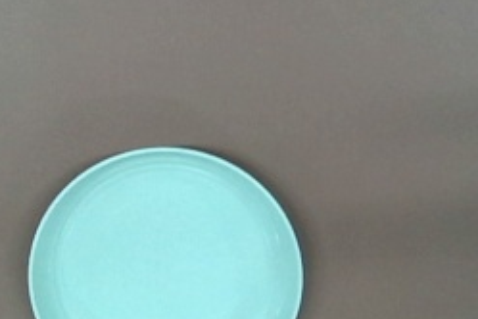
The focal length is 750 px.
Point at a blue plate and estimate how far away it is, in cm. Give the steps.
Pixel: (166, 275)
Opposite edges: (29, 277), (302, 277)
Apparent size = 302 - 29 = 273 px
Physical size ≈ 19.8 cm
Distance = focal length × physical size / apparent size = 750 × 19.8 / 273 = 54.4 cm
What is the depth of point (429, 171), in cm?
54.3
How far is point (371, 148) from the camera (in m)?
0.540
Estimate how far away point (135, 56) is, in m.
0.528
